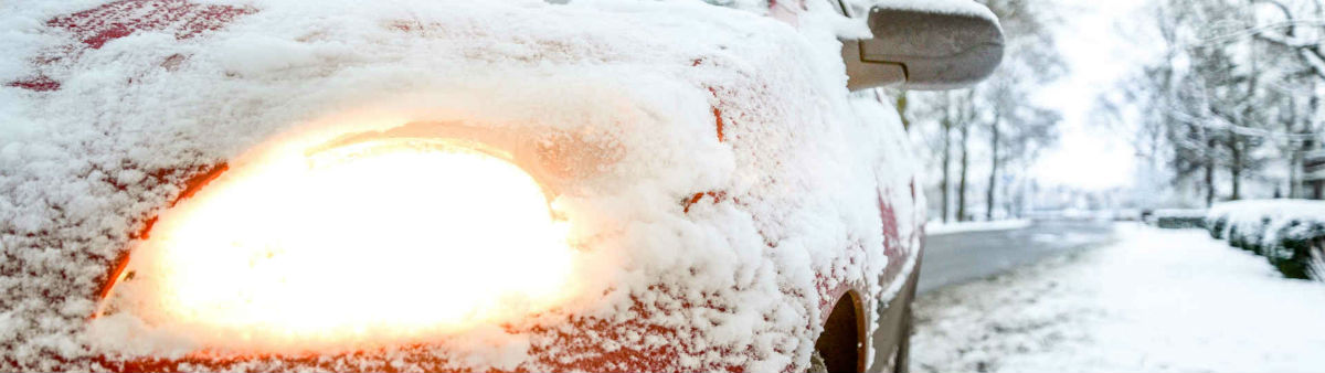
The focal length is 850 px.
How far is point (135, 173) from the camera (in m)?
0.77
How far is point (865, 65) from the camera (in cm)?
97.2
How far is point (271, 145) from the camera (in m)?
0.78
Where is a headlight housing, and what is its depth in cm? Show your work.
Position in the image: (349, 248)
Opposite edges: (122, 277), (563, 225)
Apparent size = √((563 - 122)² + (277 - 225)²) = 444 px
Physical size ≈ 40.0 cm
Distance from the camera = focal length · physical size / apparent size = 850 · 40.0 / 444 = 76.6 cm
